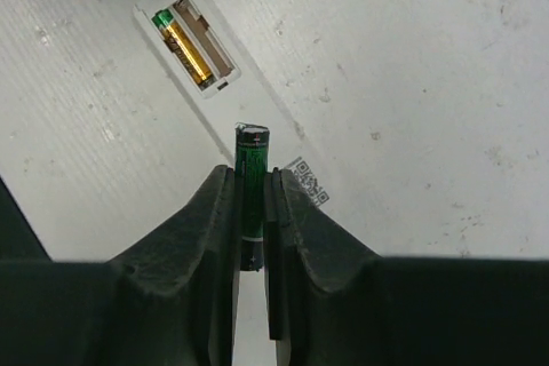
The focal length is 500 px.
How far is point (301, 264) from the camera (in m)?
0.076
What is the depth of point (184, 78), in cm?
25.7
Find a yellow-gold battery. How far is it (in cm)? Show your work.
Position in the image: (178, 42)
Endpoints: (158, 14), (208, 84)
Apparent size = √((208 - 158)² + (84 - 14)²) = 86 px
Real size ≈ 4.4 cm
Depth = focal length · real size / apparent size = 500 · 4.4 / 86 = 25.6 cm
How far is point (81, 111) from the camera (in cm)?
27.3
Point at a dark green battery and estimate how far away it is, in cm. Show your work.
Position in the image: (249, 133)
Endpoints: (247, 270), (253, 125)
Apparent size = √((253 - 247)² + (270 - 125)²) = 145 px
Real size ≈ 4.4 cm
Depth = focal length · real size / apparent size = 500 · 4.4 / 145 = 15.2 cm
